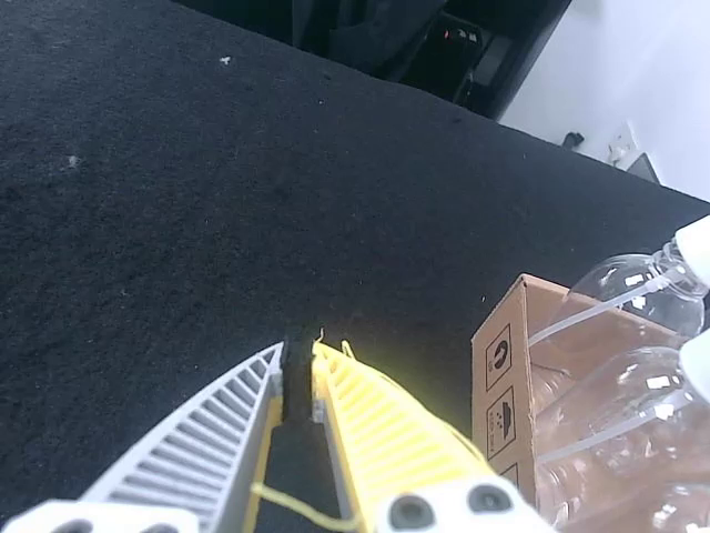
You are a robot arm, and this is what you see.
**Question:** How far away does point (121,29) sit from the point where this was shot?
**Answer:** 14.4 in

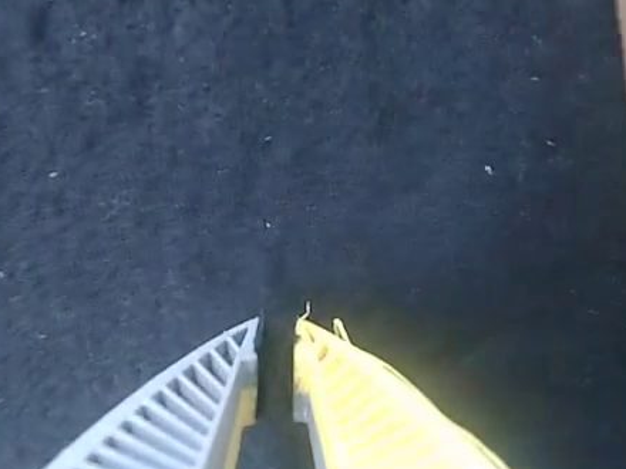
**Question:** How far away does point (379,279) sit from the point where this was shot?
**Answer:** 5.5 in

